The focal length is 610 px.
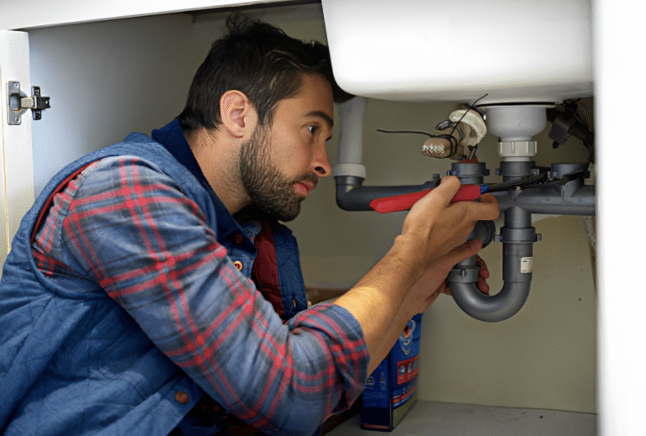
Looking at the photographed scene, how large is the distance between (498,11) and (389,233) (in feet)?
2.37

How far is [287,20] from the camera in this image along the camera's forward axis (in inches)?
54.7

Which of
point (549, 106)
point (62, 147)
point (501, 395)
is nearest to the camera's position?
point (549, 106)

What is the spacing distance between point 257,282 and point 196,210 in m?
0.40

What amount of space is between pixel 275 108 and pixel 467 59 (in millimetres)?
373

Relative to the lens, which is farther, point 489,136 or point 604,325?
point 489,136

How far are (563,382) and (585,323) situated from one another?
137mm

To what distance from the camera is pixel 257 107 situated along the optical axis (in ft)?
3.38

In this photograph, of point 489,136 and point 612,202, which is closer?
point 612,202

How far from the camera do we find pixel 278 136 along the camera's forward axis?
3.38ft

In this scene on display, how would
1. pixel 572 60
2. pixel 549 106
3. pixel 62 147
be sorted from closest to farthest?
pixel 572 60, pixel 549 106, pixel 62 147

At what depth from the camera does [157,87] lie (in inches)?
53.7

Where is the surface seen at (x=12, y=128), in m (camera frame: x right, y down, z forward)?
(-0.49, -0.14, 0.96)

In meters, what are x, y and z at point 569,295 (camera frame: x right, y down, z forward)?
(0.51, 0.16, 1.25)

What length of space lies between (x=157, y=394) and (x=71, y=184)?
0.97 feet

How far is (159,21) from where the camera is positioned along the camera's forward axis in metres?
1.34

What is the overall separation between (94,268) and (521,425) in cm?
91

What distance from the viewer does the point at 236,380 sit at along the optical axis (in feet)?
2.39

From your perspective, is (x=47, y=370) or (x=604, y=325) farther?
(x=47, y=370)

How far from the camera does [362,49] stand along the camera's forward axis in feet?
2.67

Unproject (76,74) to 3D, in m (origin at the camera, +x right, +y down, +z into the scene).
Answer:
(-0.46, -0.27, 1.12)

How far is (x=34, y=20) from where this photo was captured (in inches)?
36.8

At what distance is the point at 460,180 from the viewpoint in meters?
1.04
